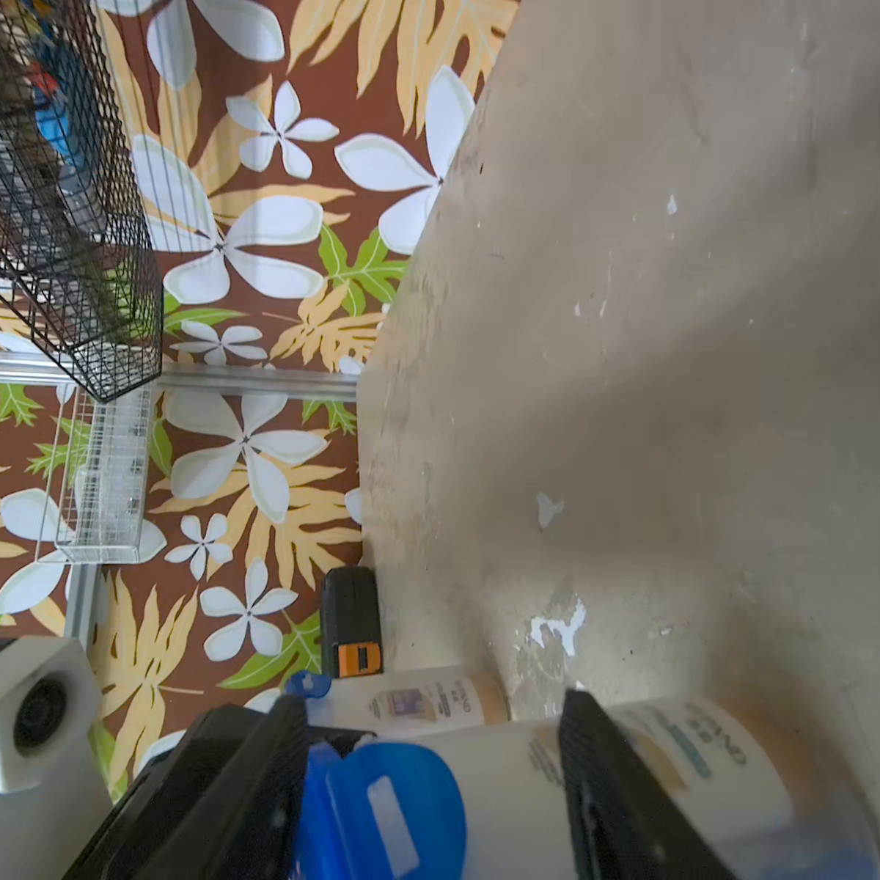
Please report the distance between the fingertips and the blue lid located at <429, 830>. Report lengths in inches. The blue lid located at <429, 830> is 1.7 inches away.
